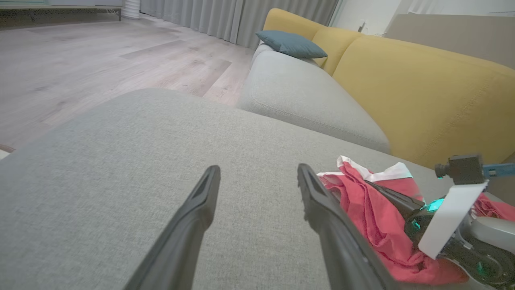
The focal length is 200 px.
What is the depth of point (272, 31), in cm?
172.7
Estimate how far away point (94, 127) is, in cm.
27.3
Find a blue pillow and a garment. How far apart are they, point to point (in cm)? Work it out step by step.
Blue pillow: at (291, 44), depth ≈ 153.2 cm
Garment: at (370, 218), depth ≈ 22.3 cm
Offset in the image plane ≈ 94.0 cm
Depth offset = 153.2 − 22.3 = 130.9 cm
Straight-line distance = √(offset in the image plane² + depth offset²) = √(94.0² + 130.9²) = 161.2 cm
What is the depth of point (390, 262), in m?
0.21
